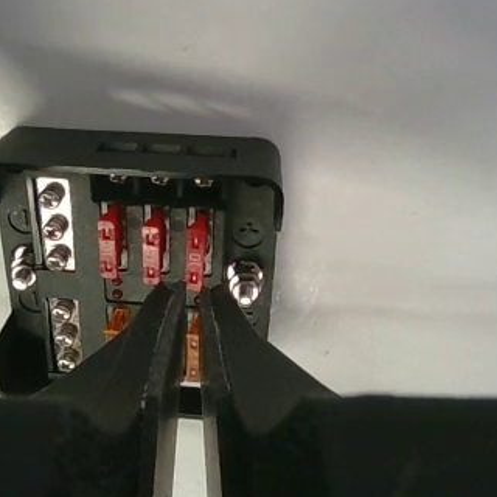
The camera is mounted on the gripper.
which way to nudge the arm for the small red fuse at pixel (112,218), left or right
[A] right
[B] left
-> B
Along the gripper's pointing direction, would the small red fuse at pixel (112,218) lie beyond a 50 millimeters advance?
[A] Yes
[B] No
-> B
